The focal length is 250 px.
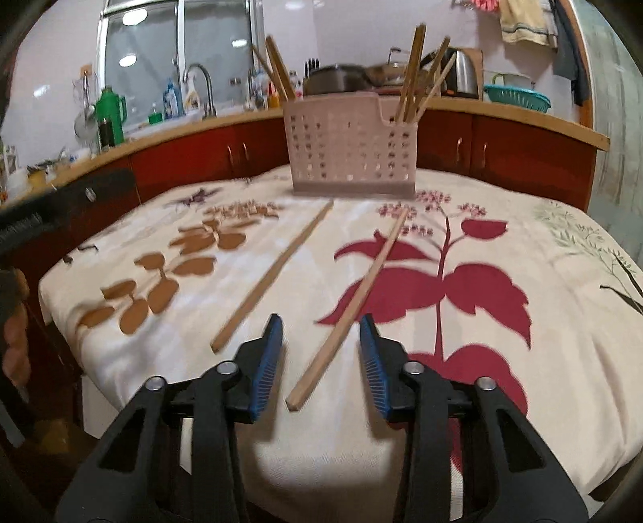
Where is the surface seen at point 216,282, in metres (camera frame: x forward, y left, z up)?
(0.196, 0.090, -0.020)

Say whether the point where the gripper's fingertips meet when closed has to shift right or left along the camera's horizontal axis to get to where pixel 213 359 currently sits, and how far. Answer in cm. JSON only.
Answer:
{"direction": "left", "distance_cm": 6.6}

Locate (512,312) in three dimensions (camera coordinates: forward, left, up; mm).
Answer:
(134, -134, -37)

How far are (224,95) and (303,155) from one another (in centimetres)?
148.8

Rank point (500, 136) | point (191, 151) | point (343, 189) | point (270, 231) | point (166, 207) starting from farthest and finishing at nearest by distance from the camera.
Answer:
1. point (191, 151)
2. point (500, 136)
3. point (166, 207)
4. point (343, 189)
5. point (270, 231)

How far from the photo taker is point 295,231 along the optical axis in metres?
0.266

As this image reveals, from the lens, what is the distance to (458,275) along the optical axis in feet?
0.577

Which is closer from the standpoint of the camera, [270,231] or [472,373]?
[472,373]

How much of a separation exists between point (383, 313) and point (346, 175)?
0.764ft

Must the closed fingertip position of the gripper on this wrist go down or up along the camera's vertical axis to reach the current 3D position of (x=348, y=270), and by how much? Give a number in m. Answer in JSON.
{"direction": "up", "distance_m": 0.027}

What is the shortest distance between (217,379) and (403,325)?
0.111 meters

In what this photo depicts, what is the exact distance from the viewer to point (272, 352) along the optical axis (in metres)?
0.099

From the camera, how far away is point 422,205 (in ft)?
1.010

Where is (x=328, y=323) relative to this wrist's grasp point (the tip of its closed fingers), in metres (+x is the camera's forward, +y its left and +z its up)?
(0.021, -0.003, -0.003)

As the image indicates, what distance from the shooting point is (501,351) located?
0.367ft

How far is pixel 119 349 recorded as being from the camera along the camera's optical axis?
0.426 feet

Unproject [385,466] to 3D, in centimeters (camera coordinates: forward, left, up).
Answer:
(7.3, -2.6, -8.5)

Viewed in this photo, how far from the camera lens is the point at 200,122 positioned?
71.0 cm

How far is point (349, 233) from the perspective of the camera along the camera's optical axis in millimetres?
251

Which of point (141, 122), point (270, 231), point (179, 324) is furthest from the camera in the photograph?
point (141, 122)

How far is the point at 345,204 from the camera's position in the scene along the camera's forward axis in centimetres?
32.4

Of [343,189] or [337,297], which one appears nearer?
[337,297]

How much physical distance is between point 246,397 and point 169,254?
0.241 metres

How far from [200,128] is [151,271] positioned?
73.4 cm

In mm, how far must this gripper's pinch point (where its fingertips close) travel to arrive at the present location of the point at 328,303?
36

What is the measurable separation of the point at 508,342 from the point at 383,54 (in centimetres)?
162.5

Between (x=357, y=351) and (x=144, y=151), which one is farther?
(x=144, y=151)
